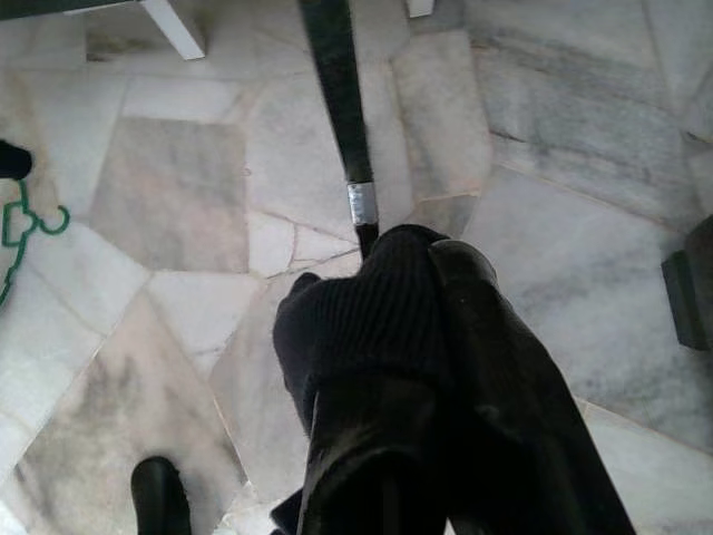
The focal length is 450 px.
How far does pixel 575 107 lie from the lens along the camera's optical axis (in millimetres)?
692

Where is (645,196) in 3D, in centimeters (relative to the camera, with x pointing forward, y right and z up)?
(66.1, 42.5, 9.9)

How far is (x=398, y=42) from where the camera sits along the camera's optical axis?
2.389 feet

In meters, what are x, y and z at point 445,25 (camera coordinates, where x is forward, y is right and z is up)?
(0.728, 0.142, 0.387)

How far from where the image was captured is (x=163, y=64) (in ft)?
2.521

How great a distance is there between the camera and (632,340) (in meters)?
0.629

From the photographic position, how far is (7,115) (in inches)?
30.87

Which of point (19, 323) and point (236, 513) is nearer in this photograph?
point (236, 513)

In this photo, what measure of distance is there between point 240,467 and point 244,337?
18.3 centimetres

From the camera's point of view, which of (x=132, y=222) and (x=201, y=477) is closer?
(x=201, y=477)

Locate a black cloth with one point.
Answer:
(367,322)

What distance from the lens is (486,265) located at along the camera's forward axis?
8.1 centimetres

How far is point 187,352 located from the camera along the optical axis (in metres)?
0.673

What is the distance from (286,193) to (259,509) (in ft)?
1.508

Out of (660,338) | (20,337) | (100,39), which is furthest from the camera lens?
(100,39)

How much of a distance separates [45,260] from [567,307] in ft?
2.651

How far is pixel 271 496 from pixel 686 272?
0.635 m

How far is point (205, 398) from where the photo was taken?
65.9 cm
